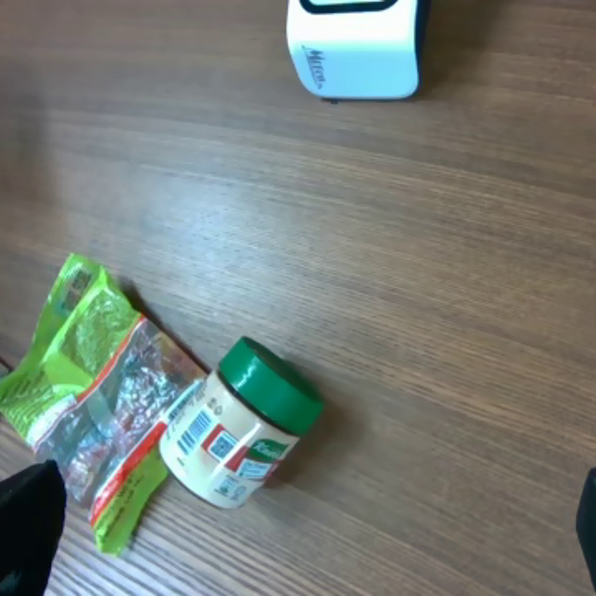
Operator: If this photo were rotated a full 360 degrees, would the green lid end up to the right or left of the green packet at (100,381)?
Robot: right
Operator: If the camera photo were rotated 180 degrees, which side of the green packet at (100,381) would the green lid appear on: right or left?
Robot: left
